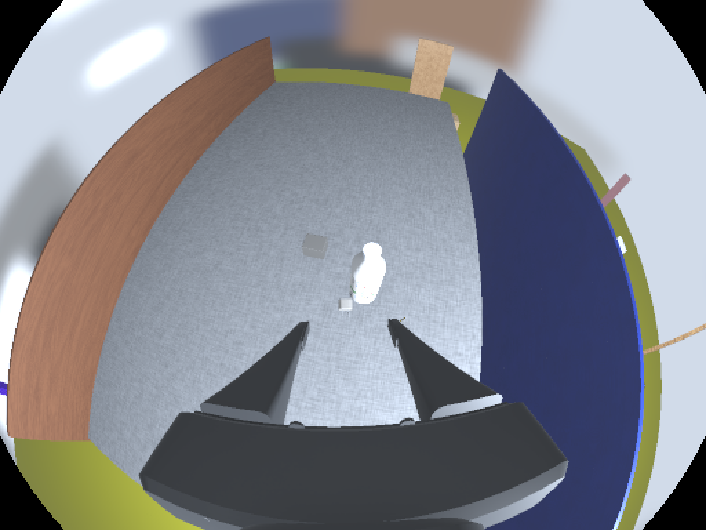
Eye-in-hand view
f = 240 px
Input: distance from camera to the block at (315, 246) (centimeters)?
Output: 55.8 centimeters
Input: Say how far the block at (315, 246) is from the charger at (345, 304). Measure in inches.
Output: 5.9 inches
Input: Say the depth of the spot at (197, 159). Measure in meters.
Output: 0.763 meters
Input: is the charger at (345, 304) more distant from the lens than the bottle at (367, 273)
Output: Yes
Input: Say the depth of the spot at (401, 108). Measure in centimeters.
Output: 98.2 centimeters
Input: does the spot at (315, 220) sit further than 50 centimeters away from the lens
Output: Yes
